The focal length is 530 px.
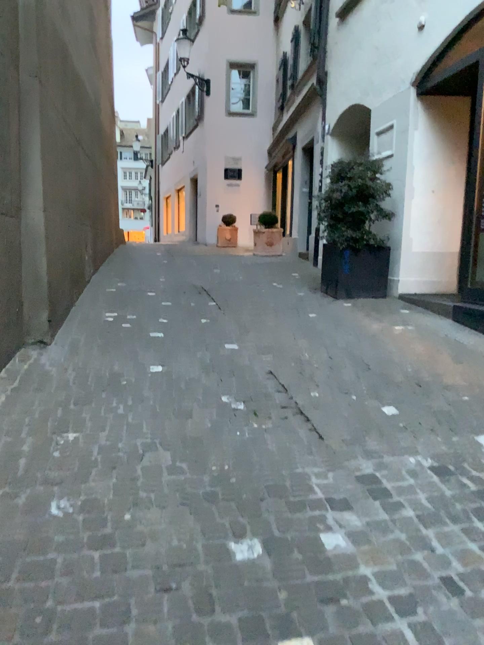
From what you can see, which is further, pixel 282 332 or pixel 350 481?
pixel 282 332

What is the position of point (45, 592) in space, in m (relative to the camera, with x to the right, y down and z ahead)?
(-0.58, 0.82, 1.58)

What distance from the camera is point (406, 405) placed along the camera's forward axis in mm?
3133

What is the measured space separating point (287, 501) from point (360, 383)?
1.51 m

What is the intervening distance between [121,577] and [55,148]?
11.6 ft

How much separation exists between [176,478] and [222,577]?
595 mm

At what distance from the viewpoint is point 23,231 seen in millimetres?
3607

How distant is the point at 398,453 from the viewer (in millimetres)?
2580

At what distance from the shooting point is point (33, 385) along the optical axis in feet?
10.3

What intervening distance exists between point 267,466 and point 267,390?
961mm

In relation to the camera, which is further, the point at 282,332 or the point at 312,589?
the point at 282,332

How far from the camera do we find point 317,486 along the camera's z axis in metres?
2.28

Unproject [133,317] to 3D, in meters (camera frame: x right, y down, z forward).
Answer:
(-0.98, 0.02, 4.87)

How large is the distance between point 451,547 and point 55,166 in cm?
381

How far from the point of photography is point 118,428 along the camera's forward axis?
2646 mm

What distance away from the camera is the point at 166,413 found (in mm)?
2887

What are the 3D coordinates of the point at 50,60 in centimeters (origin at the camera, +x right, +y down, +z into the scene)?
(-144, -193, 404)

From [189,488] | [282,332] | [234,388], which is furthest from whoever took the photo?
[282,332]

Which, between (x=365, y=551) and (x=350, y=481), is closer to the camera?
(x=365, y=551)

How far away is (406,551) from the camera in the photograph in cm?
189

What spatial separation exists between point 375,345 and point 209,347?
134cm

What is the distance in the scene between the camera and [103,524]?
6.23 feet

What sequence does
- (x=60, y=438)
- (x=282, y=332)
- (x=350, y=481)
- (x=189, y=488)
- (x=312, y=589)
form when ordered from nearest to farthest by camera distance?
(x=312, y=589) < (x=189, y=488) < (x=350, y=481) < (x=60, y=438) < (x=282, y=332)
